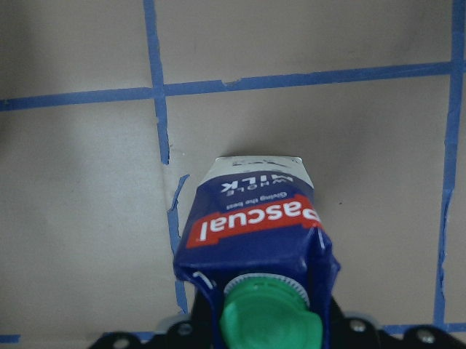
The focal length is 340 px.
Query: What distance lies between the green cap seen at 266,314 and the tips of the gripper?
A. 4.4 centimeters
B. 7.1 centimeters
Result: A
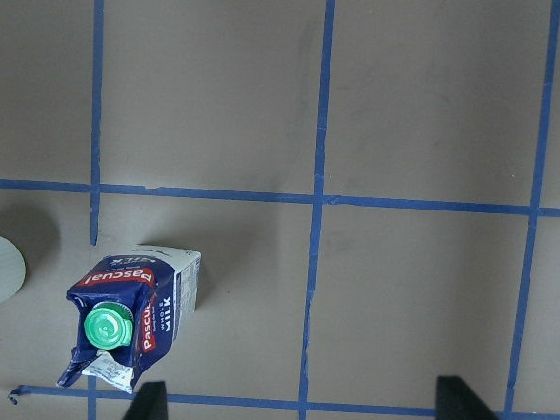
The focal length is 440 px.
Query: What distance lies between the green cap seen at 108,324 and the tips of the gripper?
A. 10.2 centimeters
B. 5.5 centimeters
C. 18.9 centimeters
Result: C
